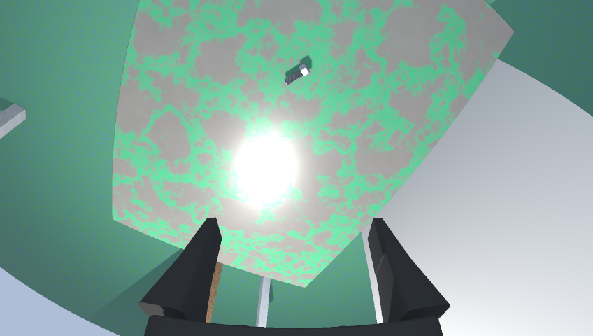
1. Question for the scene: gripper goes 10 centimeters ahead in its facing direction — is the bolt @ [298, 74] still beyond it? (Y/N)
Y
